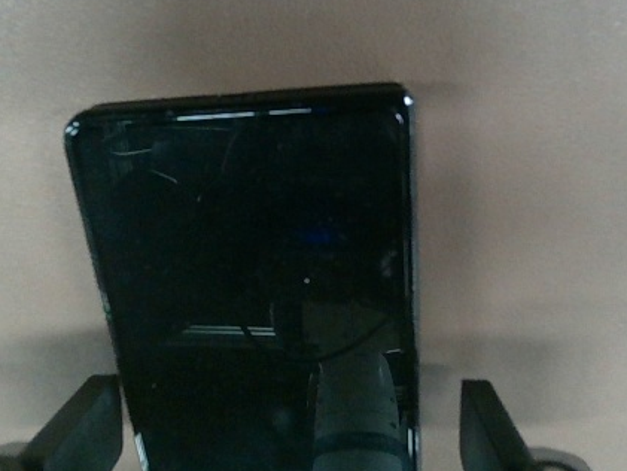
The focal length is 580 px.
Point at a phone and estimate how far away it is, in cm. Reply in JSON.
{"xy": [249, 216], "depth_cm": 12.0}
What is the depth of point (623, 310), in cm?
14.3
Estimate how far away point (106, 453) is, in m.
0.141
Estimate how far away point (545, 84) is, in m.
0.121
